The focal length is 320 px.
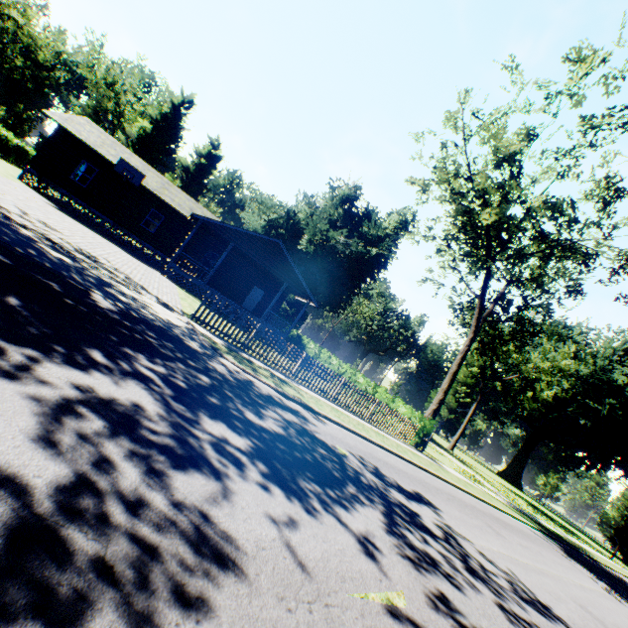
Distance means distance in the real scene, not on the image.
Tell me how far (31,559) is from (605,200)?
23.1 meters

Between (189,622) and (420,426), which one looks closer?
(189,622)

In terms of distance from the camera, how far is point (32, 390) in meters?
3.02

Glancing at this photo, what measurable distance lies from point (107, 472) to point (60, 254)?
27.1ft

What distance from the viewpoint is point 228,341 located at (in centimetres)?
1204

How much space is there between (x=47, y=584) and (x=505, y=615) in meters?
6.26

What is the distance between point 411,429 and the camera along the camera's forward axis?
1755cm

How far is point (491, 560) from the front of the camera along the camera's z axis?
7.17m

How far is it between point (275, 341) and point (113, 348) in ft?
26.9

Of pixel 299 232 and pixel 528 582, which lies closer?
pixel 528 582

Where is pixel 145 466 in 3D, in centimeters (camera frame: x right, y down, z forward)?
(-159, 144, 301)

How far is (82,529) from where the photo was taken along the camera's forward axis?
2.10m

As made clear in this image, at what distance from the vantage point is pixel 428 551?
5.38 meters

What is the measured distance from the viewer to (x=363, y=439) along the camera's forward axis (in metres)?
11.2

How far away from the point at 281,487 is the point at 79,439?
8.19 feet

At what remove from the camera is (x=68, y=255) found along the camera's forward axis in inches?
363

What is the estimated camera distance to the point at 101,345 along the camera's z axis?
16.0ft

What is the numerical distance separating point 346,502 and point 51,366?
14.9ft

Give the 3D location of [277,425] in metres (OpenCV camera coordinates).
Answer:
(-0.76, 2.31, 6.62)

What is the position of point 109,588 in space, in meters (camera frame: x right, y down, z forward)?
(-1.20, 1.61, 1.87)

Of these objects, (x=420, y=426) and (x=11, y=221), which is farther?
(x=420, y=426)

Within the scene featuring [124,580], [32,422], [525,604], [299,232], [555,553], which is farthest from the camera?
[299,232]

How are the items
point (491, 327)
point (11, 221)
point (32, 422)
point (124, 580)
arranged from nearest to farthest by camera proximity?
point (124, 580) → point (32, 422) → point (11, 221) → point (491, 327)
